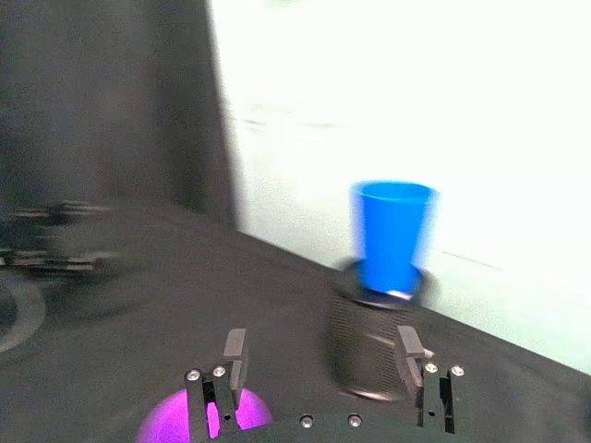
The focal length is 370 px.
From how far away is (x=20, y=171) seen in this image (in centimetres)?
70.5

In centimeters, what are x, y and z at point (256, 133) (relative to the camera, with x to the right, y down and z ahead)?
(-10.5, -24.0, 98.6)

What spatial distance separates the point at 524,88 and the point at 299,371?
510 millimetres

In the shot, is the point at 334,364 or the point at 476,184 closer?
the point at 334,364

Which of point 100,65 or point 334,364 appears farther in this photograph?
point 100,65

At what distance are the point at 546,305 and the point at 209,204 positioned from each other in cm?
81.0

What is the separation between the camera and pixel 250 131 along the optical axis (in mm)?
999

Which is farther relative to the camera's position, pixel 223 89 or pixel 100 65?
pixel 223 89

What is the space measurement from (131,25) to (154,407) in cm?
77.0

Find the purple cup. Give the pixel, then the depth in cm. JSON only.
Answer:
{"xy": [166, 424], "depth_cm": 20.5}

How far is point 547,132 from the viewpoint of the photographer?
1.722 ft

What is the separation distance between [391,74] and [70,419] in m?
0.678

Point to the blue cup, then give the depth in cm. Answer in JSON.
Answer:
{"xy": [392, 235], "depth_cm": 26.9}

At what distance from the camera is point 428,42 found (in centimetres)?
60.7

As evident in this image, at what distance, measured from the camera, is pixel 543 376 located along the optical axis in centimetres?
33.5

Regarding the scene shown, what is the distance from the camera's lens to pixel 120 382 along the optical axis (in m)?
0.331

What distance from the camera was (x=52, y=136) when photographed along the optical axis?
727mm

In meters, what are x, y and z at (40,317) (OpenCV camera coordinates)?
(-0.296, 0.112, 0.419)

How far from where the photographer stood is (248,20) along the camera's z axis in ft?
2.908
